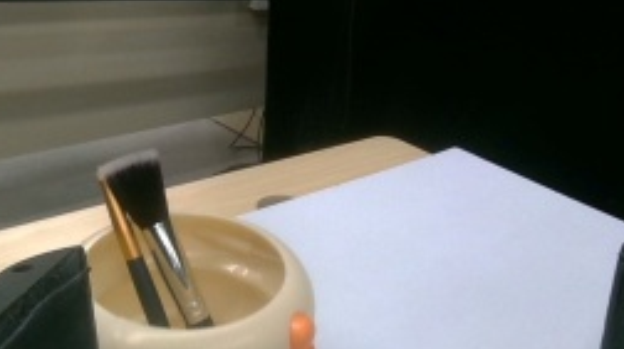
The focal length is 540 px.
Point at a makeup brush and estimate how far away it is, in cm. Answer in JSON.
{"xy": [134, 184], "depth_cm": 21.5}
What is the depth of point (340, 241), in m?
0.422
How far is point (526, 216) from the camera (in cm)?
50.0
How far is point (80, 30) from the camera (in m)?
1.362
